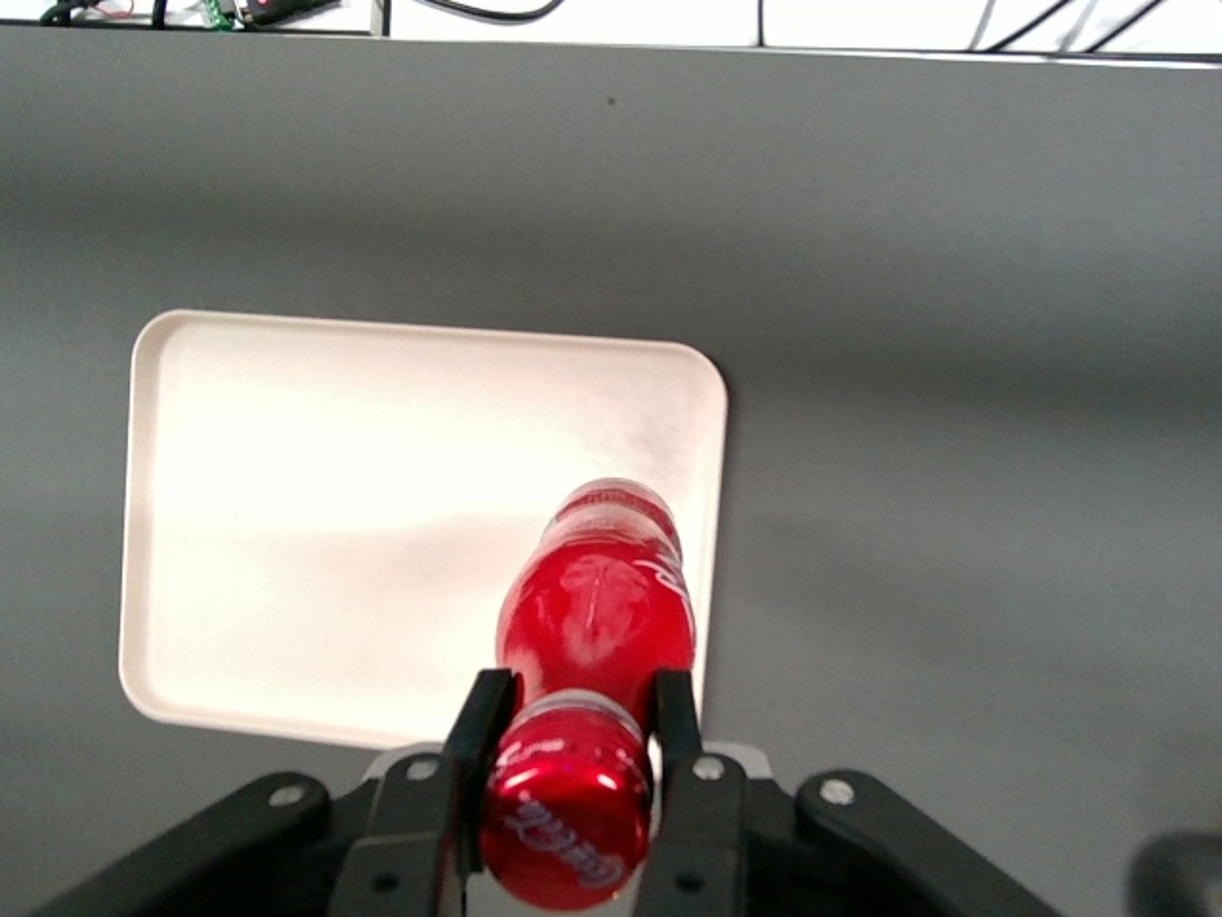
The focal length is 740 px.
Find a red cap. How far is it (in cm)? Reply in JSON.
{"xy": [566, 801], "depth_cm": 10.9}
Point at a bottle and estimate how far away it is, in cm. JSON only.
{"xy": [596, 612], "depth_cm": 15.2}
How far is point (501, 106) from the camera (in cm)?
44.7
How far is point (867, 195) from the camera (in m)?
0.435
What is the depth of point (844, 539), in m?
0.446
